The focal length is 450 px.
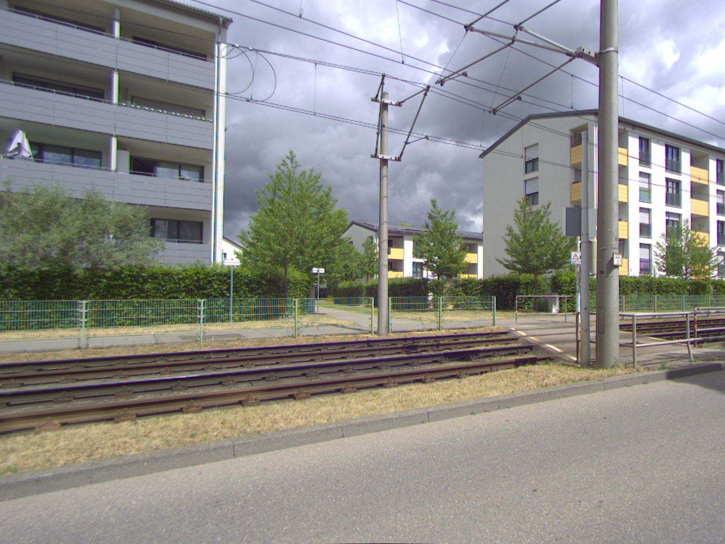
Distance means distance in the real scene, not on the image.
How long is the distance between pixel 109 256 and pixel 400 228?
134ft

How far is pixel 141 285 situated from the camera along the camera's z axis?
1590cm

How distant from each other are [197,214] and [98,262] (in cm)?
732

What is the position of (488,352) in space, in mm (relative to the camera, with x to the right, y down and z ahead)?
(2889, 1771, 10065)

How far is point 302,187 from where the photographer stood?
78.5 feet

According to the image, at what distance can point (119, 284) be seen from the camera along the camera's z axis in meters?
15.6

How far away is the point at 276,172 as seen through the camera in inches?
1037

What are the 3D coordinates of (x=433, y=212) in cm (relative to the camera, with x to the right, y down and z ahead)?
(435, -346, 2694)

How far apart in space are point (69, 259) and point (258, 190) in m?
10.8

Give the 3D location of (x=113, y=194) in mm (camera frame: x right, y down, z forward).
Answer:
(-10477, -3136, 19343)

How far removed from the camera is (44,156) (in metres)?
18.3

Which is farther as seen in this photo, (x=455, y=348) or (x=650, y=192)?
(x=650, y=192)

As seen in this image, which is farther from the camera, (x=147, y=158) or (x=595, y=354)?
(x=147, y=158)

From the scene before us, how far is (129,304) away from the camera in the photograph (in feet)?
51.7

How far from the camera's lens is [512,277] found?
2812 centimetres

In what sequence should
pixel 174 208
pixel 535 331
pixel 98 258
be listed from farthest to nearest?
pixel 174 208
pixel 98 258
pixel 535 331

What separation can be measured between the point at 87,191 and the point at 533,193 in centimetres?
3263

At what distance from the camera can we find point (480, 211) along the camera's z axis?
42394mm

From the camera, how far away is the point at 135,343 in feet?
35.5

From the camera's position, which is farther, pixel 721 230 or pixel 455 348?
pixel 721 230

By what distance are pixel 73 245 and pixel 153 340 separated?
6.05 metres

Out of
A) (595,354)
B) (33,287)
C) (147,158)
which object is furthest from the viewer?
(147,158)

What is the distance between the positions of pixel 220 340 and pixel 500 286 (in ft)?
67.3
